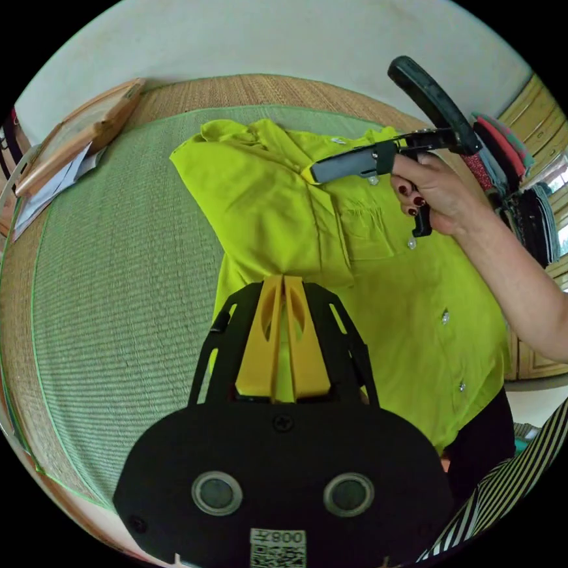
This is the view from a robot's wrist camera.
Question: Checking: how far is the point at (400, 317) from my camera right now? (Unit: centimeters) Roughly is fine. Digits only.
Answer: 19

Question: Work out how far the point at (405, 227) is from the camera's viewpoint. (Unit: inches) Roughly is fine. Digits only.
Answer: 9

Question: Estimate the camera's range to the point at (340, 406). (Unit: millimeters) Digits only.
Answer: 50

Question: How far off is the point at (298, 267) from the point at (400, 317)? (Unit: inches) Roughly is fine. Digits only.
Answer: 5

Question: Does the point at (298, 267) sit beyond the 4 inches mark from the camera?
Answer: Yes

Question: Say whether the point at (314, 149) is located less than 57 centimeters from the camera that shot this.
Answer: Yes

